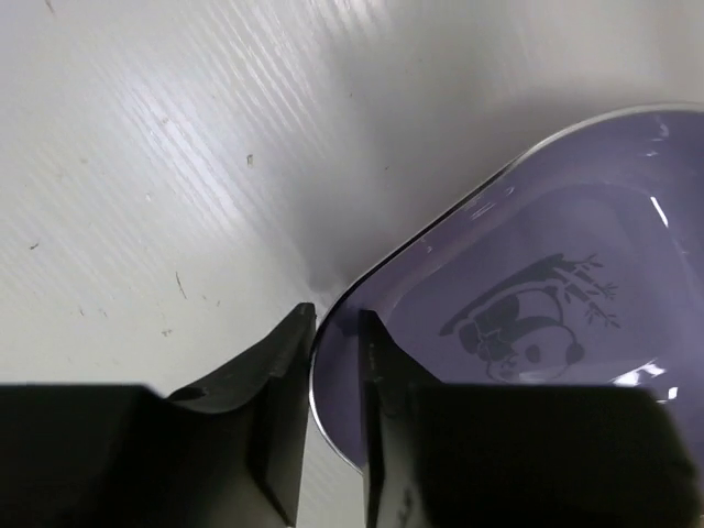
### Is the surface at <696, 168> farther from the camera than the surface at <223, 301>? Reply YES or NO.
NO.

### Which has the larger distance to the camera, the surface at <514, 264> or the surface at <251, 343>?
Farther: the surface at <251, 343>

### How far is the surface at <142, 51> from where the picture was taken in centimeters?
That's 12.6cm.

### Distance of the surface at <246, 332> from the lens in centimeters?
Somewhere near 16.7cm.

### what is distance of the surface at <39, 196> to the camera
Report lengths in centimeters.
14.9cm, roughly.

